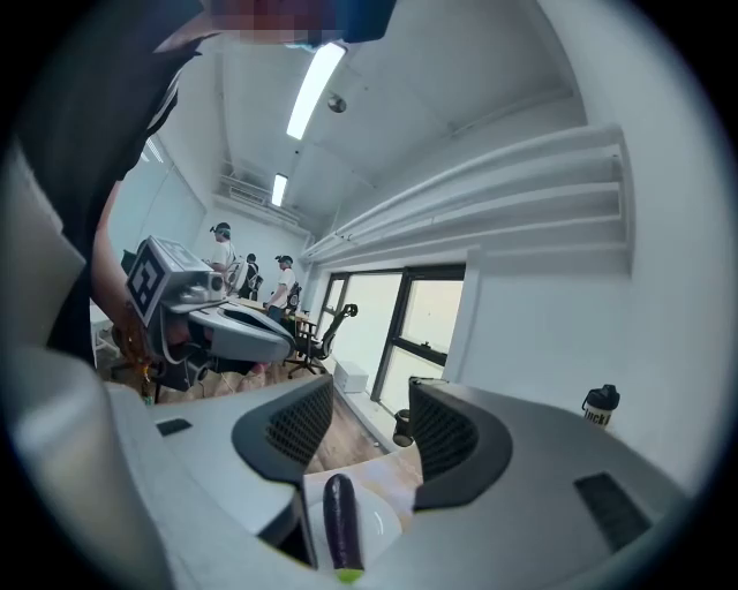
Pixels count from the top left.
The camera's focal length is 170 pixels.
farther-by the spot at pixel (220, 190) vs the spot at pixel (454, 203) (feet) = 7
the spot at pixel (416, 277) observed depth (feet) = 6
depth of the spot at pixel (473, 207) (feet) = 3
